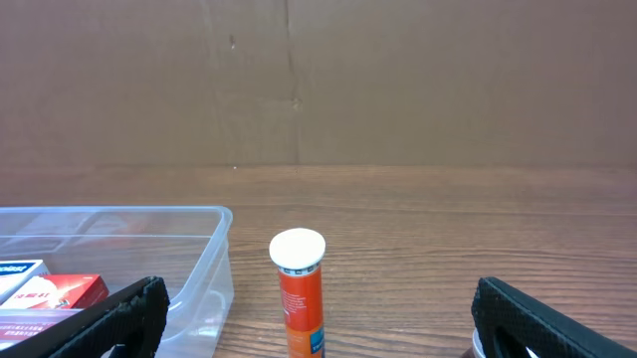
How far does the TCP still need to travel forward to reach the level of the container located at [124, 243]? Use cm. Just the number.
21.1
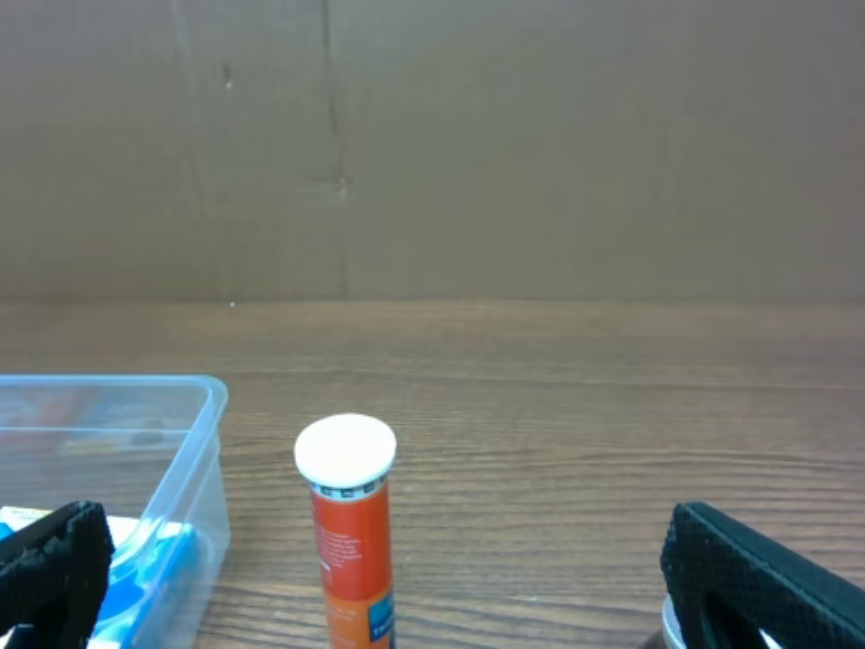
How far does the TCP still need to travel forward to reach the level of the container located at [45, 442]? Use cm. Just the number.
20.8
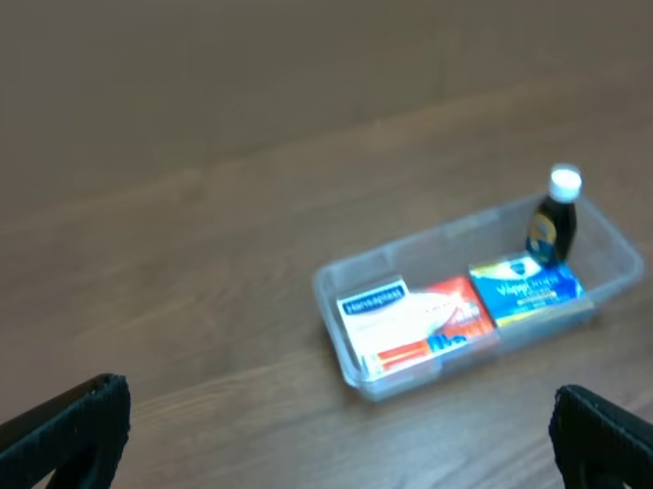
How far does the TCP still need to travel forward to reach the level of the white cap located at [566, 181]? Use cm. Just the number.
37.2
